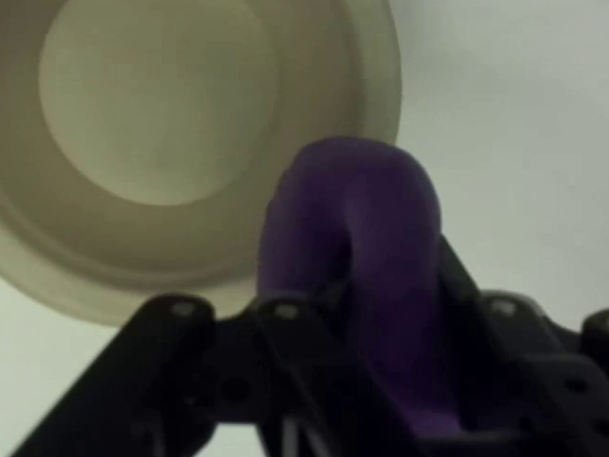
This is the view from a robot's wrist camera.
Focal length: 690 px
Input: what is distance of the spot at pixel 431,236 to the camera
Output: 146 mm
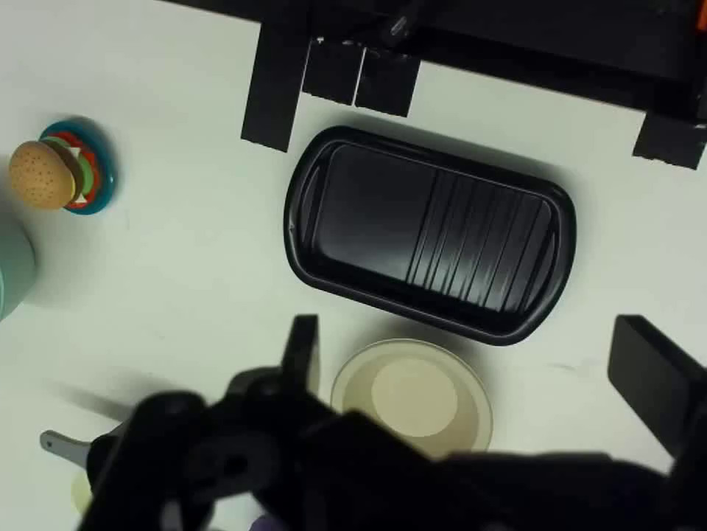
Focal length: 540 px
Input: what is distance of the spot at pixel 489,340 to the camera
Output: 495 mm
